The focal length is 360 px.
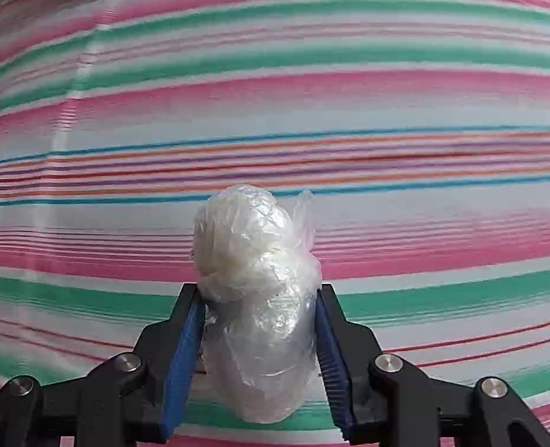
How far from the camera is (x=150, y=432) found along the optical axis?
0.063 m

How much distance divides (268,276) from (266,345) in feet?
0.064

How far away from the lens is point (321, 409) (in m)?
0.137

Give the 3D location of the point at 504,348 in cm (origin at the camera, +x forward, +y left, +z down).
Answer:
(13.3, -10.4, 5.8)

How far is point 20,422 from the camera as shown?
0.052 metres

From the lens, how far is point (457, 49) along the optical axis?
7.21 inches

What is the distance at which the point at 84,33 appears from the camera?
22.6cm

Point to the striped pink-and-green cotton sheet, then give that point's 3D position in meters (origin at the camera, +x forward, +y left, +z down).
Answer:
[383, 68], at (0.185, -0.062, -0.086)

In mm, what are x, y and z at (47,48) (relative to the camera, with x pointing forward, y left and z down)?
(229, 186, -142)

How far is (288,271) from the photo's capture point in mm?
104

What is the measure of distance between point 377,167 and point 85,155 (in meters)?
0.162

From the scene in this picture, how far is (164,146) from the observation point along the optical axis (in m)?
0.185

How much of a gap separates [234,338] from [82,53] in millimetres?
236

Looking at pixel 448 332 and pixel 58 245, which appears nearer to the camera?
pixel 448 332

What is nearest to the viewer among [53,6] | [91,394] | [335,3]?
[91,394]

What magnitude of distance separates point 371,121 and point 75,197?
0.546ft

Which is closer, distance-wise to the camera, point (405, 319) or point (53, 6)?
point (405, 319)

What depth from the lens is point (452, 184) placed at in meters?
0.160
